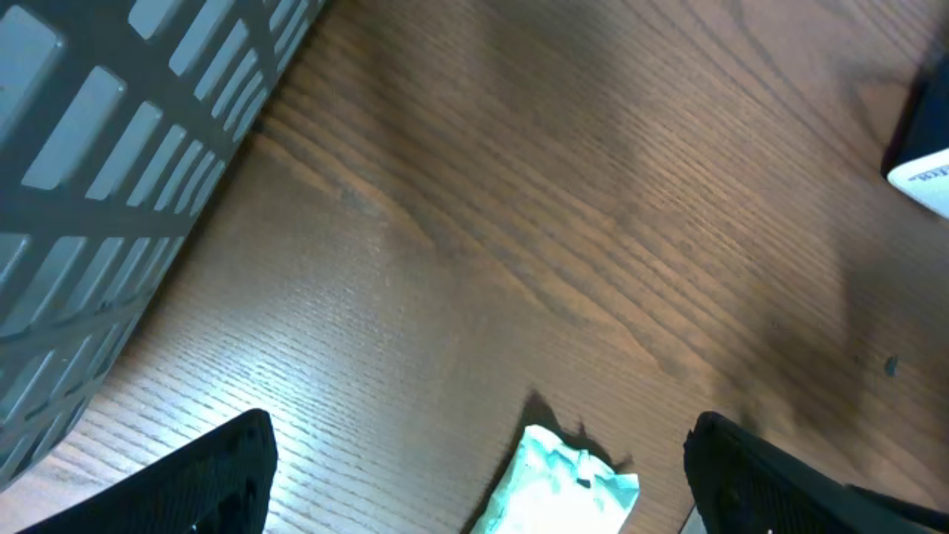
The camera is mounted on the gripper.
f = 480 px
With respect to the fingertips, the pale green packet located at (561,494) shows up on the right side of the frame.
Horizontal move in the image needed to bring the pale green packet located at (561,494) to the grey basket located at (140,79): left.
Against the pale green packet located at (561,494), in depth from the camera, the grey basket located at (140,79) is closer.
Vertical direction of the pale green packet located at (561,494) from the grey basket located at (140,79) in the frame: down
